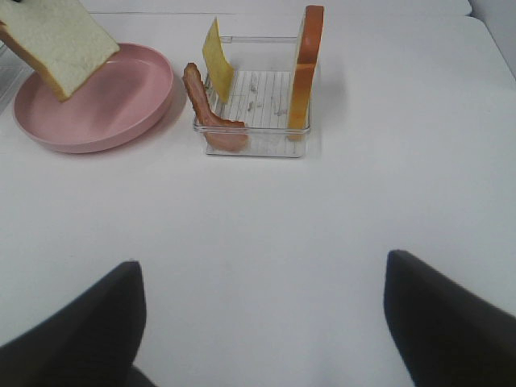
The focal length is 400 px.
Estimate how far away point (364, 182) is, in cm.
44.9
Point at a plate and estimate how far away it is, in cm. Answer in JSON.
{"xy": [126, 97], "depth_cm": 55.3}
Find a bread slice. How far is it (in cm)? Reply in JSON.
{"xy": [52, 34], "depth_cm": 44.3}
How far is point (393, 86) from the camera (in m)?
0.56
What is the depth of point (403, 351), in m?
0.11
